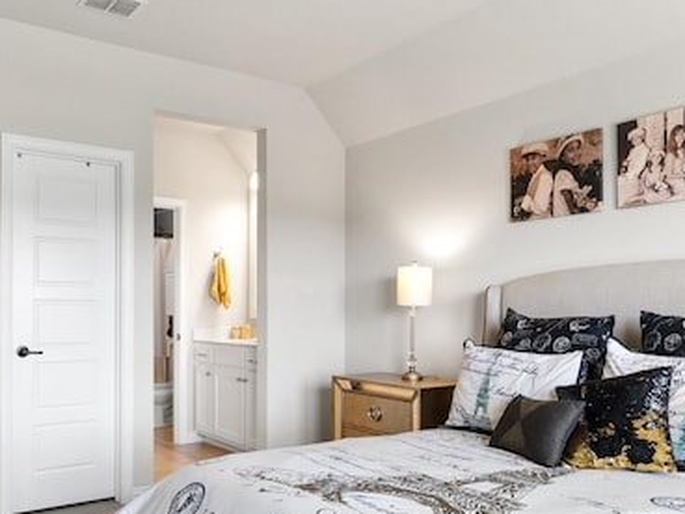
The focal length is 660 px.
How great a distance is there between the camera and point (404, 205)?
4.39 m

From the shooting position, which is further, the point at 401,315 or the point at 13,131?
the point at 401,315

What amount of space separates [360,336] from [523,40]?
2.18 metres

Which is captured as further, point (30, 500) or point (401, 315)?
point (401, 315)

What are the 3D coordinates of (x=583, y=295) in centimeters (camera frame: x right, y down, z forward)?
(113, 18, 332)

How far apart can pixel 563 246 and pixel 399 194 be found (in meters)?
1.23

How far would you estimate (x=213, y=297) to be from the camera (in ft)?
18.4

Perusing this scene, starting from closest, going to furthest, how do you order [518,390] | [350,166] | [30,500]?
[518,390] → [30,500] → [350,166]

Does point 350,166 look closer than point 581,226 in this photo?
No

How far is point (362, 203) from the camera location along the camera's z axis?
4.72 m

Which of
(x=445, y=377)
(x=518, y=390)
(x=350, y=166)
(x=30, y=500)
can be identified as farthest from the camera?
(x=350, y=166)

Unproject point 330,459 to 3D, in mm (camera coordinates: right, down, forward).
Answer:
(-46, 687, 2242)

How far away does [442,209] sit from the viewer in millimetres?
4152

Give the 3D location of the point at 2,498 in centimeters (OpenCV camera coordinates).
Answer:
(-178, 127, 324)

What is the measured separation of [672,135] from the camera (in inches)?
123

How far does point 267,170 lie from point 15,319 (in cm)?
191

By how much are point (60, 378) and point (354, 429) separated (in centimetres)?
174

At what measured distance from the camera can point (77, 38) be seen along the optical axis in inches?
143

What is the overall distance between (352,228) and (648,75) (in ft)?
6.97

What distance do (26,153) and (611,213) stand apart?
302 cm

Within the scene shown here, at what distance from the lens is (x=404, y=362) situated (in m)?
4.36

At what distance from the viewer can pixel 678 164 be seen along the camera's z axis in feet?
10.2

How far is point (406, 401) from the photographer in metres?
3.61
